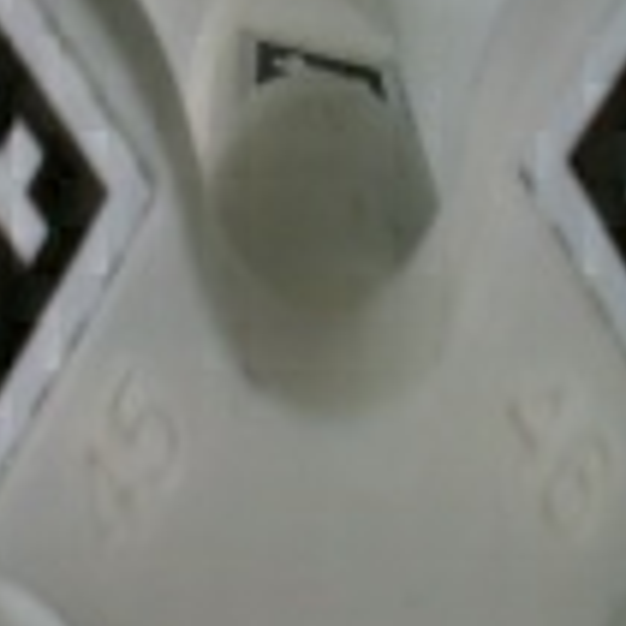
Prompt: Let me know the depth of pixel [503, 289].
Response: ~7.8 centimetres.

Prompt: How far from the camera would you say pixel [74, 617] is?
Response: ~8.3 centimetres.

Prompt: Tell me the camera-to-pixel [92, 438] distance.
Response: ~7.9 centimetres.

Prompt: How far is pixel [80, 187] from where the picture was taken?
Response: ~7.4 centimetres.

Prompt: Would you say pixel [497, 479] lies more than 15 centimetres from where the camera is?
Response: No.

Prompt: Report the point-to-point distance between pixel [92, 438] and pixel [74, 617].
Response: ~1.0 centimetres.

